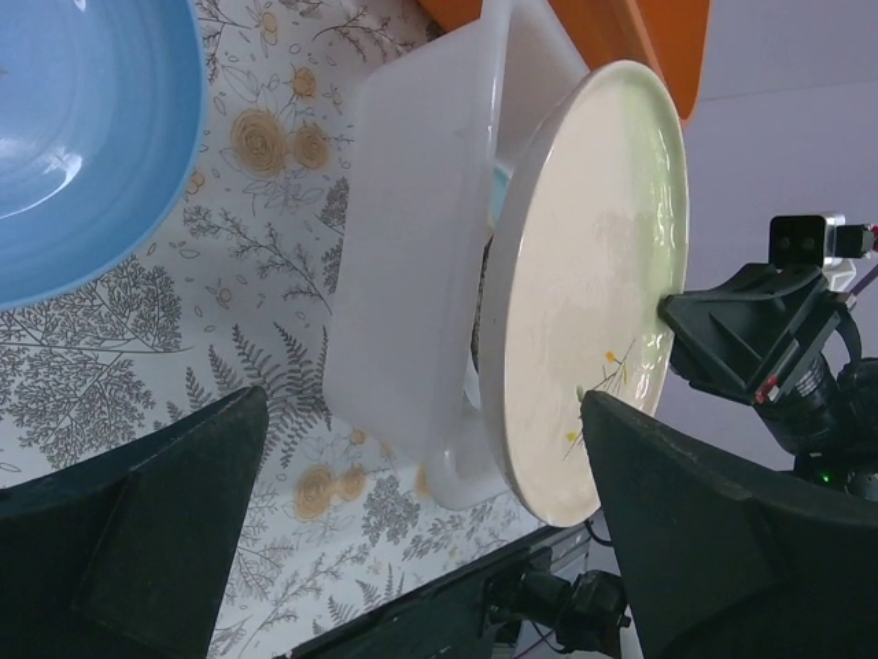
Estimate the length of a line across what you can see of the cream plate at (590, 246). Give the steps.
Physical size ≈ 19.3 cm
Edges: (538, 516), (626, 62)
Size in pixels = √((626 - 538)² + (516 - 62)²) = 462 px
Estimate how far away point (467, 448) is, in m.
0.307
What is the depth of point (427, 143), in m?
0.312
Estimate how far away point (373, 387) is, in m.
0.341
